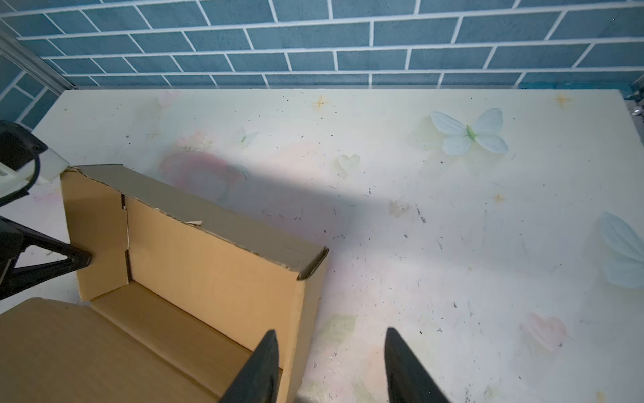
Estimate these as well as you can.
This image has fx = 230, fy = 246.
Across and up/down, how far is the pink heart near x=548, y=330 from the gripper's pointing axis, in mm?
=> Right 237 mm, down 126 mm
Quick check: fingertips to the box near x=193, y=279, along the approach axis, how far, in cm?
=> 16.0 cm
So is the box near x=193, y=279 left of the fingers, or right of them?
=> Left
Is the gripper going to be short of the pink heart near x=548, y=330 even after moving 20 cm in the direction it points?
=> Nope
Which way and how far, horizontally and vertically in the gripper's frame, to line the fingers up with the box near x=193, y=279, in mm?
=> Left 168 mm, down 114 mm
